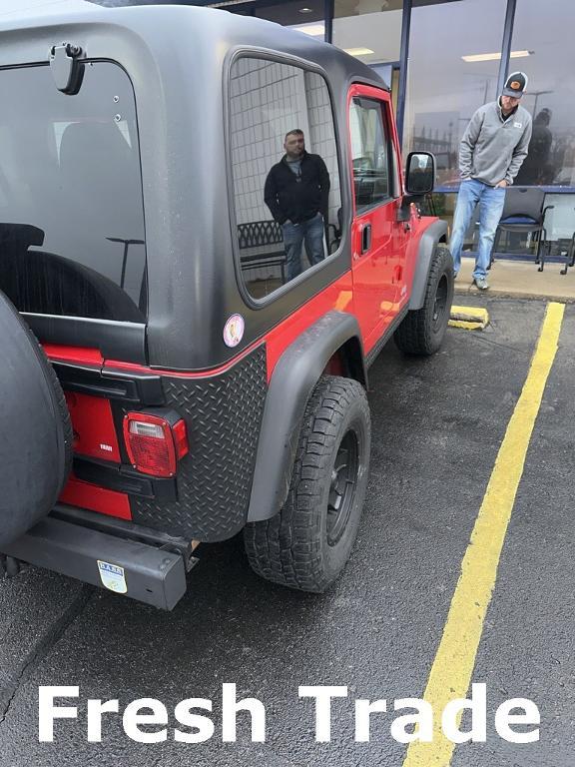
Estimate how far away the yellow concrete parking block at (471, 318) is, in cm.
554.3
